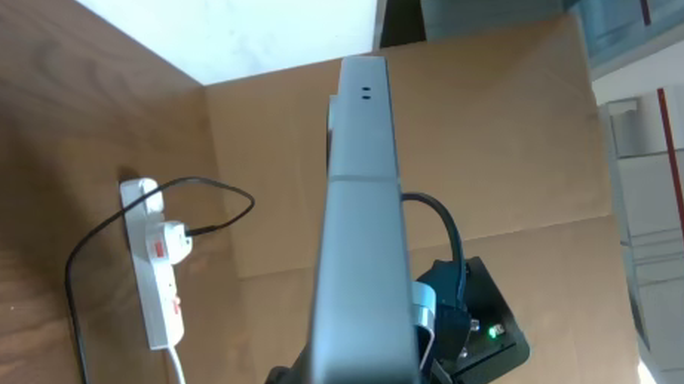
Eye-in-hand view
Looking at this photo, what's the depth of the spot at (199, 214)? The camera is 84.3 centimeters from the spot at (199, 214).
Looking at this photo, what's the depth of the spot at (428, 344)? The camera is 18.2 centimeters from the spot at (428, 344).
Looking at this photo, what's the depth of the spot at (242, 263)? The camera is 102.0 centimeters from the spot at (242, 263).
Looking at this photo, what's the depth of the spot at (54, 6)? The camera is 50.6 centimeters from the spot at (54, 6).
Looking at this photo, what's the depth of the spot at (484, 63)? The camera is 95.6 centimeters from the spot at (484, 63).
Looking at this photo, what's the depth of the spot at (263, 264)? The camera is 101.8 centimeters from the spot at (263, 264).
